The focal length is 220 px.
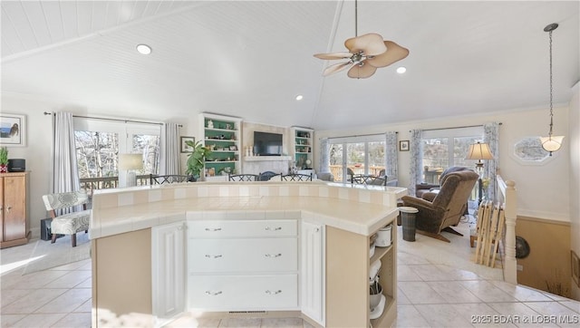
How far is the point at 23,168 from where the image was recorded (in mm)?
3342

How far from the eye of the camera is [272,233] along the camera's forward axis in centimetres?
163

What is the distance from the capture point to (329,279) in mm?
1506

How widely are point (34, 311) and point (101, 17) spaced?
3099 mm

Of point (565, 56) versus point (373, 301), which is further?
point (565, 56)

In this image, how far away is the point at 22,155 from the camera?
359cm

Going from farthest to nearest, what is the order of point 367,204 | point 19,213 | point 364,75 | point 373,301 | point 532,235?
point 532,235, point 19,213, point 364,75, point 367,204, point 373,301

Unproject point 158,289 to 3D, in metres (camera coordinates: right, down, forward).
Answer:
(-0.90, 0.86, 1.50)

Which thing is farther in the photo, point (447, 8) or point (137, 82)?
point (137, 82)

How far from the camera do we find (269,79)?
461 cm

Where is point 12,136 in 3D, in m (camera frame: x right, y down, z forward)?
(-4.44, -0.44, 3.51)

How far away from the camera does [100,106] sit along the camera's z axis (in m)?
4.30

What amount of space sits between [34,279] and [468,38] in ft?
20.9

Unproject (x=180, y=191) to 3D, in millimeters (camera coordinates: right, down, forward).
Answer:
(-1047, 265, 2104)

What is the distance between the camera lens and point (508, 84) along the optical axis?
4176 mm

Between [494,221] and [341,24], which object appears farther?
[341,24]

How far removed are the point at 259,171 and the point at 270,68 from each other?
338cm

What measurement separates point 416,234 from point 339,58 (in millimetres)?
3239

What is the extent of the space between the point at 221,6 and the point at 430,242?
4.48m

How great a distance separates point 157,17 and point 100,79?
5.81 feet

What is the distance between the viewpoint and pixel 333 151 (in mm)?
8055

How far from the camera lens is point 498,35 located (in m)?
3.24

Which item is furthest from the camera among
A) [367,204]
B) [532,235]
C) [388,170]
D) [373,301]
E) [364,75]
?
[388,170]
